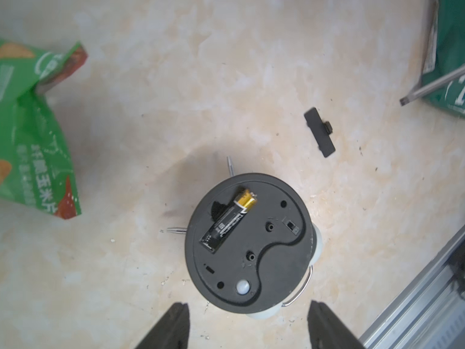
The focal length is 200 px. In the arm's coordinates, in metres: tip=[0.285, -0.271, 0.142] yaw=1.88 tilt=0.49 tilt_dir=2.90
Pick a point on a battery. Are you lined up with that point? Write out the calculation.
Battery: at (226, 222)
Spot straight below the gripper: (217, 252)
Offset right in the picture ≈ 0.007 m
Offset up in the picture ≈ 0.023 m
Picture right, in the arm's axes = (cos(yaw), sin(yaw)) = (cos(1.88), sin(1.88)) = (-0.304, 0.953)
Picture up, in the arm's axes = (-sin(yaw), cos(yaw)) = (-0.953, -0.304)
Move = offset right × picture right + offset up × picture up = 0.007 × (-0.304, 0.953) + 0.023 × (-0.953, -0.304) = (-0.024, 0.000) m
Goal = tip + move = (0.285, -0.271) + (-0.024, 0.000) = (0.261, -0.271) m
Distance to move = √((-0.024)² + 0.000²) = 0.024 m
Lined up (within 0.02 m)? 0.024 ≥ 0.02, so no
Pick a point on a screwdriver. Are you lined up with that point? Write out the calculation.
Screwdriver: at (461, 70)
Spot straight below the gripper: (217, 252)
Offset right in the picture ≈ 0.300 m
Offset up in the picture ≈ 0.181 m
Picture right, in the arm's axes = (cos(yaw), sin(yaw)) = (cos(1.88), sin(1.88)) = (-0.304, 0.953)
Picture up, in the arm's axes = (-sin(yaw), cos(yaw)) = (-0.953, -0.304)
Move = offset right × picture right + offset up × picture up = 0.300 × (-0.304, 0.953) + 0.181 × (-0.953, -0.304) = (-0.264, 0.231) m
Goal = tip + move = (0.285, -0.271) + (-0.264, 0.231) = (0.021, -0.040) m
Distance to move = √((-0.264)² + 0.231²) = 0.351 m
Lined up (within 0.02 m)? 0.351 ≥ 0.02, so no
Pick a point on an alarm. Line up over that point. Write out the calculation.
Alarm: at (260, 252)
Spot straight below the gripper: (217, 252)
Offset right in the picture ≈ 0.038 m
Offset up in the picture ≈ -0.004 m
Picture right, in the arm's axes = (cos(yaw), sin(yaw)) = (cos(1.88), sin(1.88)) = (-0.304, 0.953)
Picture up, in the arm's axes = (-sin(yaw), cos(yaw)) = (-0.953, -0.304)
Move = offset right × picture right + offset up × picture up = 0.038 × (-0.304, 0.953) + (-0.004) × (-0.953, -0.304) = (-0.008, 0.037) m
Goal = tip + move = (0.285, -0.271) + (-0.008, 0.037) = (0.277, -0.234) m
Distance to move = √((-0.008)² + 0.037²) = 0.038 m
Already lined up (within 0.02 m)? 0.038 ≥ 0.02, so no
